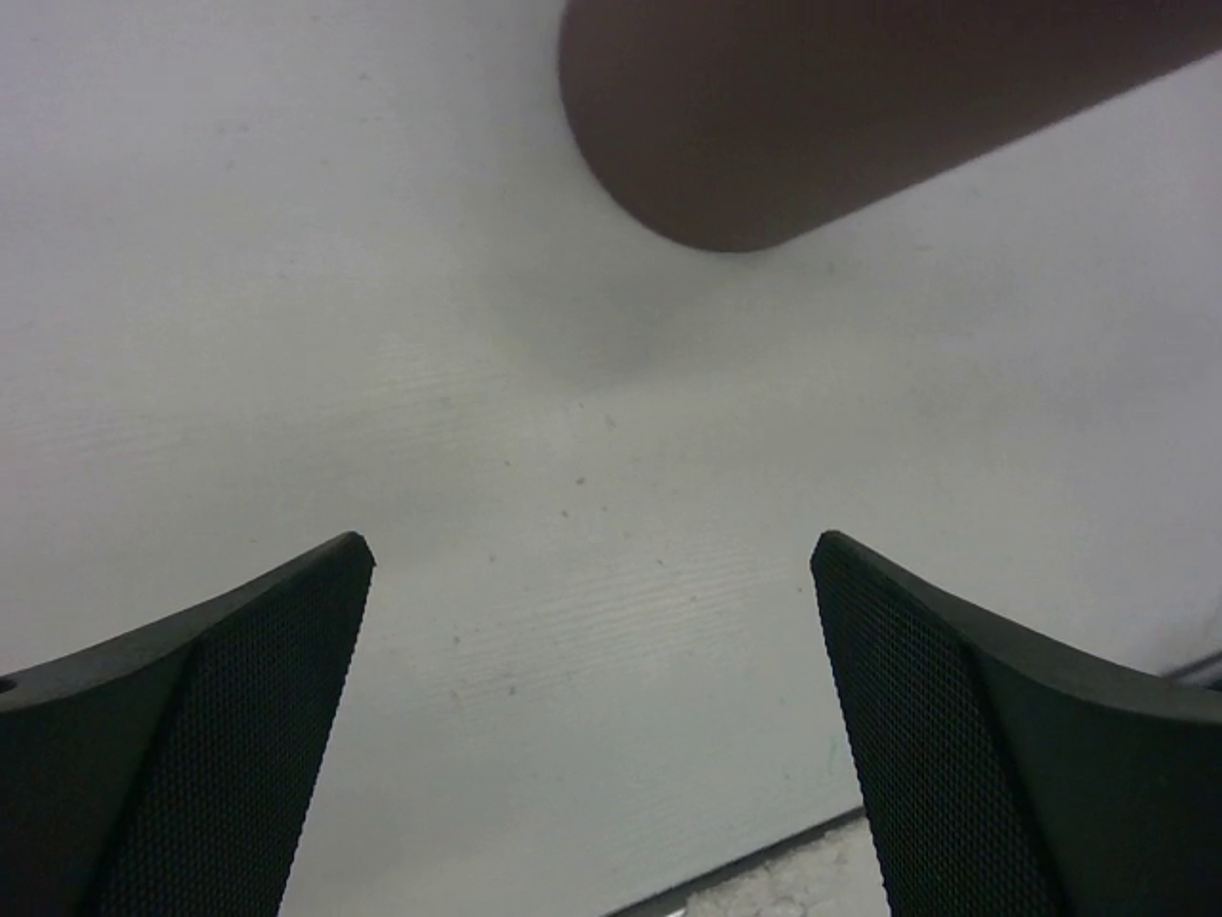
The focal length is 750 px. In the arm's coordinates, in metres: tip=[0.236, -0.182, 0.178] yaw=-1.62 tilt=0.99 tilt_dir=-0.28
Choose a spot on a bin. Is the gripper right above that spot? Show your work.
Bin: at (802, 115)
Spot straight below the gripper: (458, 565)
Gap right in the image ≈ 0.080 m
Gap up in the image ≈ 0.139 m
Image right, in the arm's axes = (cos(yaw), sin(yaw)) = (cos(-1.62), sin(-1.62)) = (-0.049, -0.999)
Image up, in the arm's axes = (-sin(yaw), cos(yaw)) = (0.999, -0.049)
Move = gap right * image right + gap up * image up = 0.080 * (-0.049, -0.999) + 0.139 * (0.999, -0.049) = (0.135, -0.087) m
New position = tip + move = (0.236, -0.182) + (0.135, -0.087) = (0.371, -0.269) m
Length of the move = sqrt(0.135^2 + (-0.087)^2) = 0.161 m
Lined up (within 0.02 m)? 0.161 >= 0.02, so no
